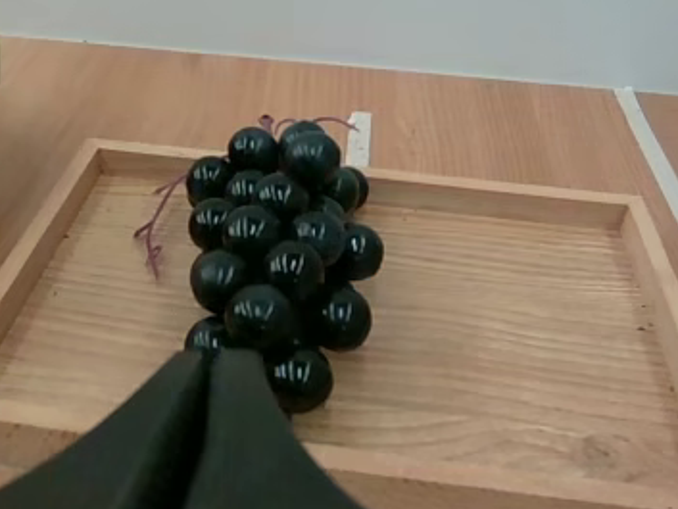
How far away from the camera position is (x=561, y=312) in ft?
1.005

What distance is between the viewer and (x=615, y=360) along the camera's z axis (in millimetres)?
290

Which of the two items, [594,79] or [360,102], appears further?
[594,79]

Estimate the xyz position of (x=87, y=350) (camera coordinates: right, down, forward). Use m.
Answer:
(-0.092, 0.035, 0.272)

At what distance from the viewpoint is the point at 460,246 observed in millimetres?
332

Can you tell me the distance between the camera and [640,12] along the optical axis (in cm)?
43.9

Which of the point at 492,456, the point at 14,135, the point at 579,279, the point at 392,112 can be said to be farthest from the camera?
the point at 392,112

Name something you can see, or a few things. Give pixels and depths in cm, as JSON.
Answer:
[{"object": "tray", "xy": [554, 352], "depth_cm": 29.0}, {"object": "grapes", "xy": [277, 256], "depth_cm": 24.1}]

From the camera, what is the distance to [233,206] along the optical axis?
277 mm

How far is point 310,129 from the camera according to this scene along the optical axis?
0.302 meters

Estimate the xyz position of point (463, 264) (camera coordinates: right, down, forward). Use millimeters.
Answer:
(53, 3, 324)

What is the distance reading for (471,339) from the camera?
0.292 m

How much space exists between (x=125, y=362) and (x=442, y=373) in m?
0.114

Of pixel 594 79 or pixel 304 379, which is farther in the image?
pixel 594 79

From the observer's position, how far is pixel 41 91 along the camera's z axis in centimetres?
42.5

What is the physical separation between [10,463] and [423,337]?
0.151 meters

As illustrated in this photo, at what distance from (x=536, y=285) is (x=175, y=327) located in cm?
14.8

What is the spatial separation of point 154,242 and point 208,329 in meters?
0.093
